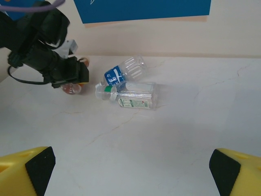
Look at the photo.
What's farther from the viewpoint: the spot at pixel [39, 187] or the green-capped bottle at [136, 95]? the green-capped bottle at [136, 95]
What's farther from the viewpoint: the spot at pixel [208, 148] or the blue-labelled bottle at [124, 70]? the blue-labelled bottle at [124, 70]
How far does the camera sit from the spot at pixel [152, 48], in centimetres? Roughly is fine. 55 centimetres
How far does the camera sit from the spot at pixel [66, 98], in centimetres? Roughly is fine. 50 centimetres
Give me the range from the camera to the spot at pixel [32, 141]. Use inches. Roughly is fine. 16 inches
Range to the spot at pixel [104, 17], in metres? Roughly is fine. 0.53 metres
